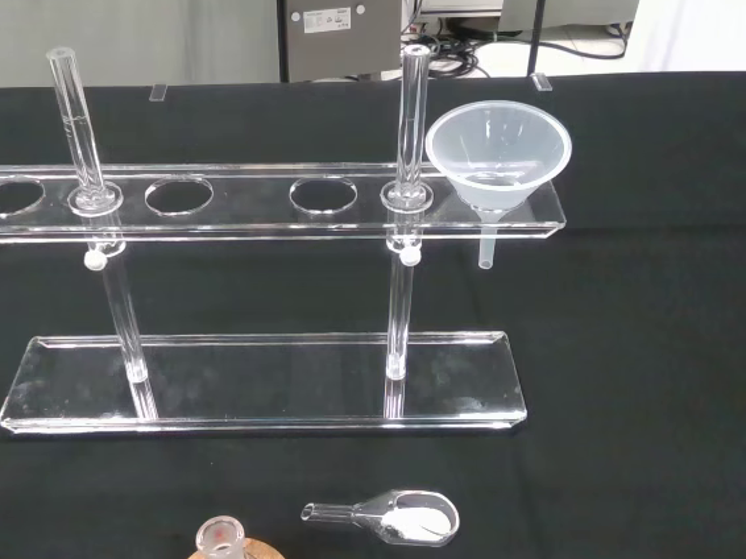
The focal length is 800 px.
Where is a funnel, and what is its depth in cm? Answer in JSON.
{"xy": [498, 156], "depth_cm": 54.4}
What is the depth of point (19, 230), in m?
0.51
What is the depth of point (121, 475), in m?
0.59
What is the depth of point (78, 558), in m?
0.54
